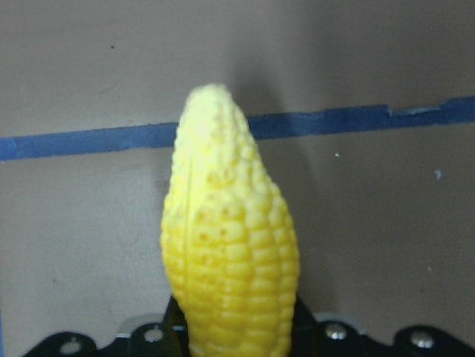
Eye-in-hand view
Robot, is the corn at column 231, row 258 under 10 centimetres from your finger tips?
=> Yes
